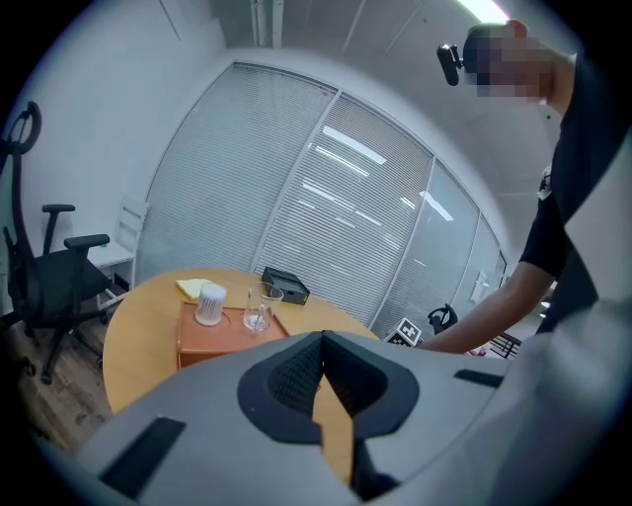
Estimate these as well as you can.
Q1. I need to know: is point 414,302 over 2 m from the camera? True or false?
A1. False.

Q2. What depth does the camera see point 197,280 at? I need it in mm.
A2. It's 461 mm away.

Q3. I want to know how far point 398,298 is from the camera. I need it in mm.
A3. Depth: 1250 mm.

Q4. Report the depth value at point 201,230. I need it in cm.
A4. About 90.8 cm.

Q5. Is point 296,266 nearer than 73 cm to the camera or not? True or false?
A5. False.

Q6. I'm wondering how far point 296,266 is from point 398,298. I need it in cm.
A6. Straight line: 97.4 cm.

